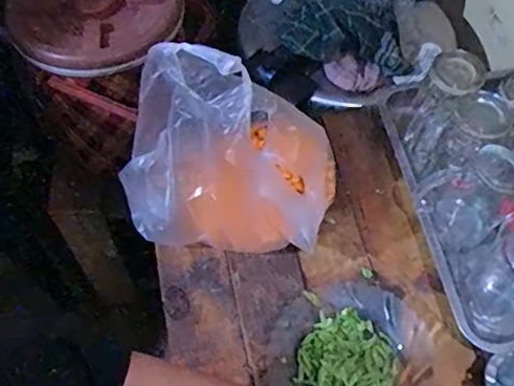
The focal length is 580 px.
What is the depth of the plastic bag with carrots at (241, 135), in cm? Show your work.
Edge pixels: (120, 175), (336, 176)
Real size ≈ 23.8 cm
Size in the image = sqrt((336 - 120)^2 + (176 - 175)^2) = 216 px
Depth = focal length * real size / size in the image = 580 * 23.8 / 216 = 63.9 cm
